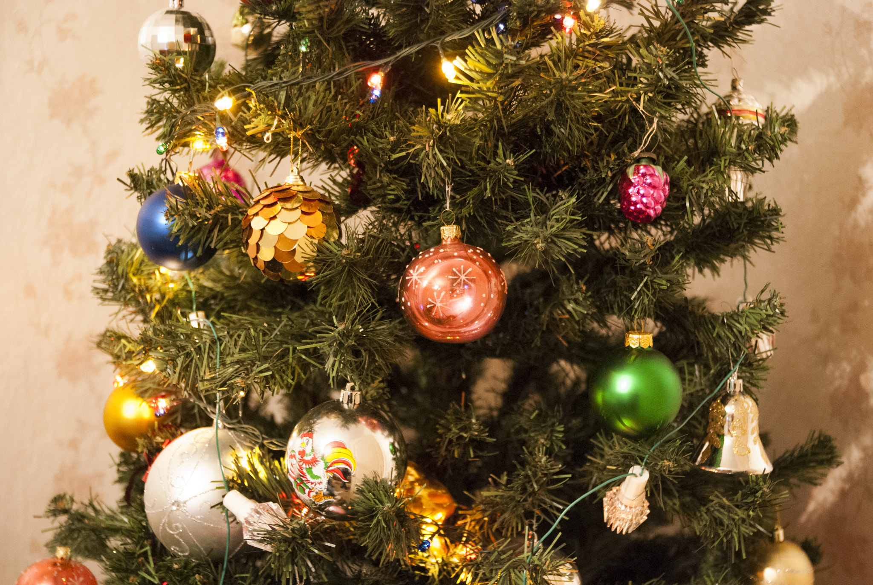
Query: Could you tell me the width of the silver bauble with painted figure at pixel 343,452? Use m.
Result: 0.072m
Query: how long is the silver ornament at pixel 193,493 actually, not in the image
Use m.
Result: 0.084m
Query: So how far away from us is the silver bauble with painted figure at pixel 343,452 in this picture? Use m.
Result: 0.459m
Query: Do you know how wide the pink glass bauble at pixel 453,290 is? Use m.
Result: 0.061m
